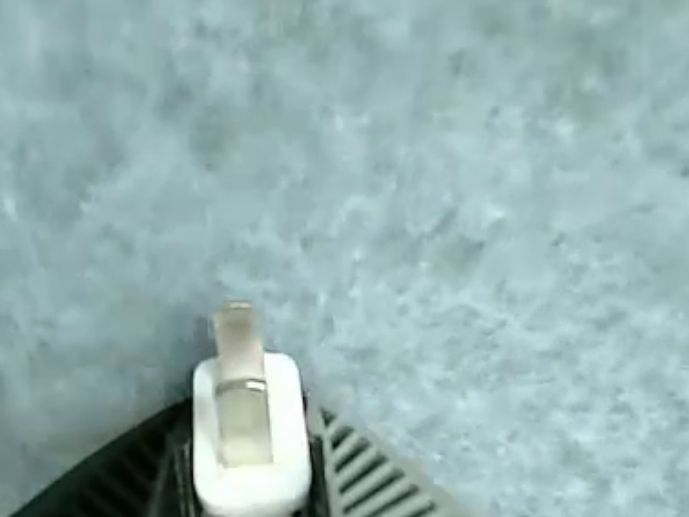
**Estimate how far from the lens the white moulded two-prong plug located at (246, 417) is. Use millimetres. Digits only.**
103

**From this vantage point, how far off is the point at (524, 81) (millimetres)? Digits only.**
99

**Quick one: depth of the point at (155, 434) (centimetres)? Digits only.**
11.4

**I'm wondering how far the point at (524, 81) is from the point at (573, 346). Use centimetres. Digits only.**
4.1

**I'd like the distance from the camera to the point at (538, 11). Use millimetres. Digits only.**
95

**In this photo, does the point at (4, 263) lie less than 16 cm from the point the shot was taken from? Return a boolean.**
True

